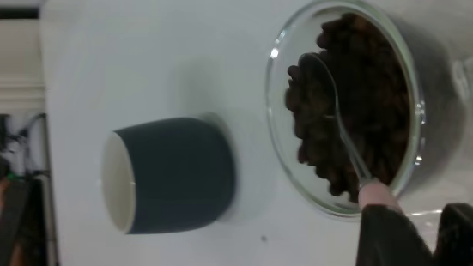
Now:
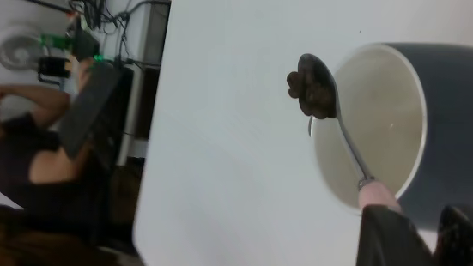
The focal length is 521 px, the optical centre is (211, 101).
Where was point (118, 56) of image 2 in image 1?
[27, 170]
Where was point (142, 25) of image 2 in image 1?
[39, 137]
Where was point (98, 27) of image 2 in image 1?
[4, 147]
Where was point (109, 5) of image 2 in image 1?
[9, 125]
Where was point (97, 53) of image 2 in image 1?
[9, 172]
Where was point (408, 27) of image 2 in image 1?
[166, 110]
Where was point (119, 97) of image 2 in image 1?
[34, 208]
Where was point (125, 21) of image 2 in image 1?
[26, 138]
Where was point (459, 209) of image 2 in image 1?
on the gripper
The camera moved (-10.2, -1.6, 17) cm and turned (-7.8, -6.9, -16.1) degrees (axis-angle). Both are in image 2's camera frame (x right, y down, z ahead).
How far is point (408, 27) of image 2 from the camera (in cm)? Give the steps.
Same point in image 1: (166, 110)
Lens distortion: small
With the camera's turn undone = (166, 110) rotated by (7.8, 6.9, 16.1) degrees = (237, 36)
Parallax in x = 237 - 408 = -171 px
Pixels from centre = 237 - 211 = 26 px
Depth = (focal length × move right - pixels from centre × move ahead) / parallax = (521 × (-10.2) - 26 × 17) / (-171) = (-5314.2 - 442) / (-171) = -5756.2 / (-171) = 33.7 cm
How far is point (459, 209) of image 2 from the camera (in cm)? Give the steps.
Same point in image 1: it moves with the camera, so can't triangulate
Depth by eye ≈ 11.9 cm
